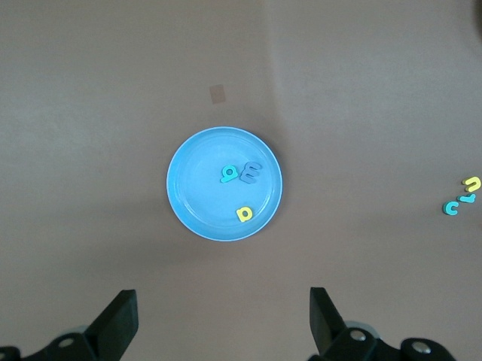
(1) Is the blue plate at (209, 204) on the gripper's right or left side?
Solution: left
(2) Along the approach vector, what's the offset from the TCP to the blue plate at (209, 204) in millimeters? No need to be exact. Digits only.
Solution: 360
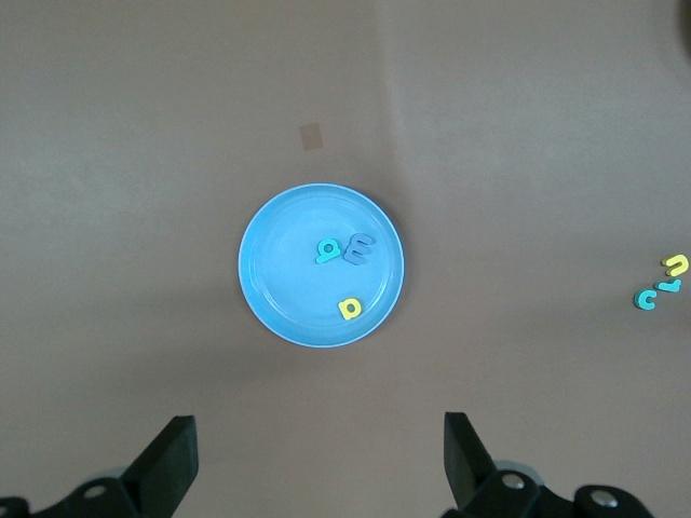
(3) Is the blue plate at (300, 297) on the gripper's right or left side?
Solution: left
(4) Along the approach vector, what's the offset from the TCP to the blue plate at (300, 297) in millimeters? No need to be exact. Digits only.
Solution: 361
